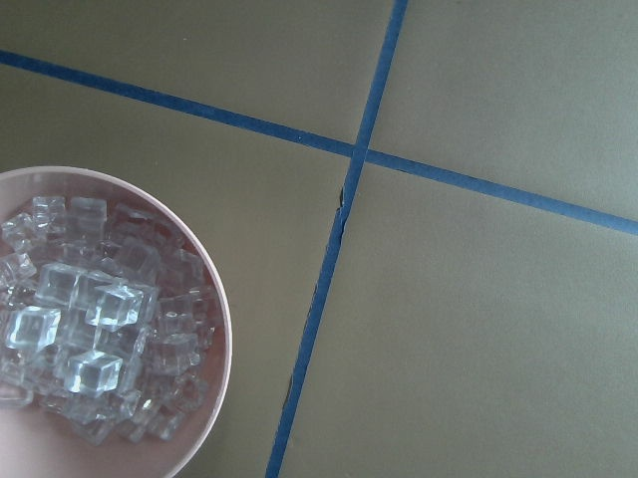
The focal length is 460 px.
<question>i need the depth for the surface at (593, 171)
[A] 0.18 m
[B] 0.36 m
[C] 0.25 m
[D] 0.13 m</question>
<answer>B</answer>
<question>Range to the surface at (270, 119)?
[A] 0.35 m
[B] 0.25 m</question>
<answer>A</answer>
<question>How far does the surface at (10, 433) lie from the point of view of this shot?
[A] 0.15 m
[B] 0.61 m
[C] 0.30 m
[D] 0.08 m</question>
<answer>C</answer>
